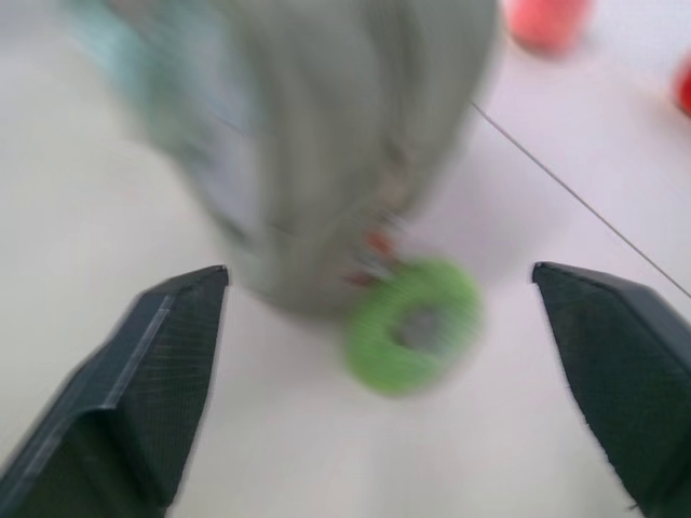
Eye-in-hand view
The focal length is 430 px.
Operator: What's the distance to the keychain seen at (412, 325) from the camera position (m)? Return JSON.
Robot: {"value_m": 0.22}
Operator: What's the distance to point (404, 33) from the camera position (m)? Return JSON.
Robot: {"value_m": 0.15}
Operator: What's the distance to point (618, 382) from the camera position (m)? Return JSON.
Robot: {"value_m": 0.07}
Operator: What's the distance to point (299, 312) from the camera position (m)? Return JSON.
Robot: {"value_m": 0.22}
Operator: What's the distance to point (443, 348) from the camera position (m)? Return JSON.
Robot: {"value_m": 0.22}
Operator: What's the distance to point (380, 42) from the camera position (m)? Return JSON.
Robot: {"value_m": 0.14}
